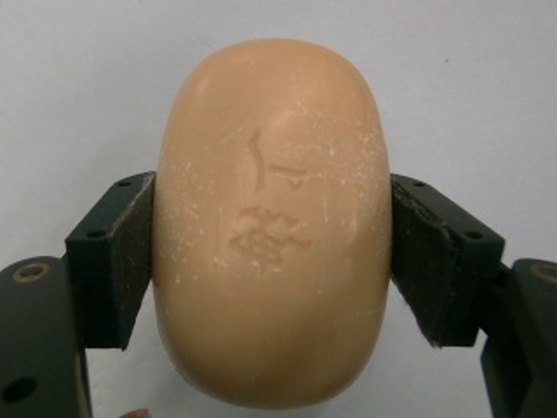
- camera proximity the surface at (214, 136) vs the surface at (180, 35): The surface at (214, 136).
- the surface at (30, 331) z-depth: 5 centimeters.
- greater camera distance (the surface at (489, 152), the surface at (221, 242)): The surface at (489, 152).
- depth to the surface at (270, 134): 9 centimeters.
- est. distance the surface at (30, 331) to the surface at (489, 152): 18 centimeters.
- distance from camera to the surface at (178, 115): 10 centimeters.
